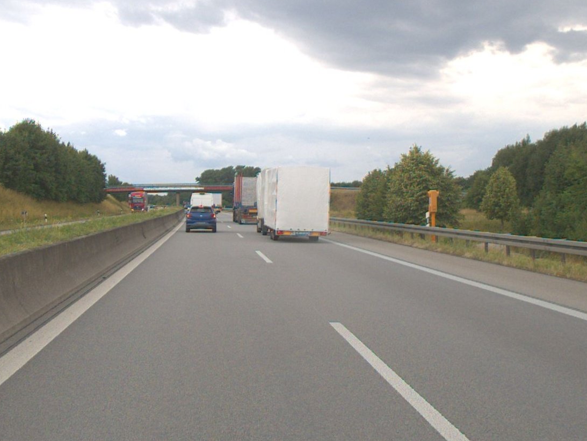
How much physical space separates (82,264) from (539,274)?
34.7 feet

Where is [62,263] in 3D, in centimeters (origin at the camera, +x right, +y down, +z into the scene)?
(-390, 69, 1441)

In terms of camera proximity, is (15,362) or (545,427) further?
(15,362)

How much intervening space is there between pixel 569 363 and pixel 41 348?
5.40m

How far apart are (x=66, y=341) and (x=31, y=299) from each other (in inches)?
76.4

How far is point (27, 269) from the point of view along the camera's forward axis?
11.6 metres

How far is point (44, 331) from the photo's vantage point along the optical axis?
10.3 meters

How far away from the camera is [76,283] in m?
15.0

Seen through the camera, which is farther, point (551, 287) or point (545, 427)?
point (551, 287)

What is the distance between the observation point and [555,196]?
64.5m

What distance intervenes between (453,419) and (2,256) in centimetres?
682

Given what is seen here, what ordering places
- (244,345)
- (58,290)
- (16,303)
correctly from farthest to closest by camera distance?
(58,290) > (16,303) > (244,345)

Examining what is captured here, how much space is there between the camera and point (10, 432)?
573cm

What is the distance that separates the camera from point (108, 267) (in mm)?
19312

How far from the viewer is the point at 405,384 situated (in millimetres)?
7663

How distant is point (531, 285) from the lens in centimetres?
1745

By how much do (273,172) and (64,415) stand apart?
32011 millimetres

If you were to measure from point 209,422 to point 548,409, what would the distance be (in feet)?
8.71

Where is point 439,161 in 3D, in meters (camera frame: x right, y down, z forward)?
(12.35, -4.82, 74.87)

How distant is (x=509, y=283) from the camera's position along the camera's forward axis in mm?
18113

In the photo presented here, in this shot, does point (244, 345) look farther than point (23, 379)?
Yes

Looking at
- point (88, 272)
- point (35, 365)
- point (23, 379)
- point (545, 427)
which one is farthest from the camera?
point (88, 272)

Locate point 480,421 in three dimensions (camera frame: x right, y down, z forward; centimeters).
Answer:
(133, 137, 636)
